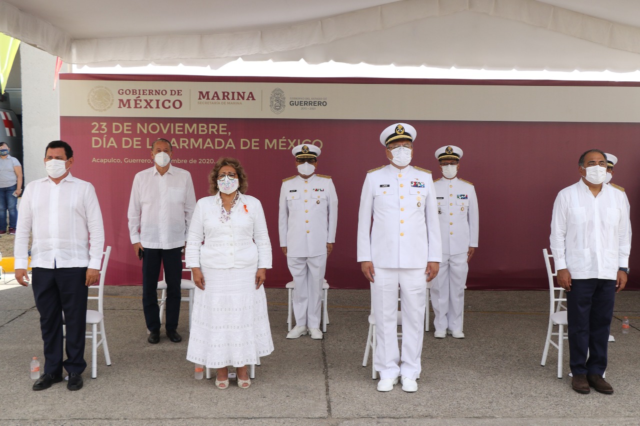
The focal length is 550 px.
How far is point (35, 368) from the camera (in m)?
4.05
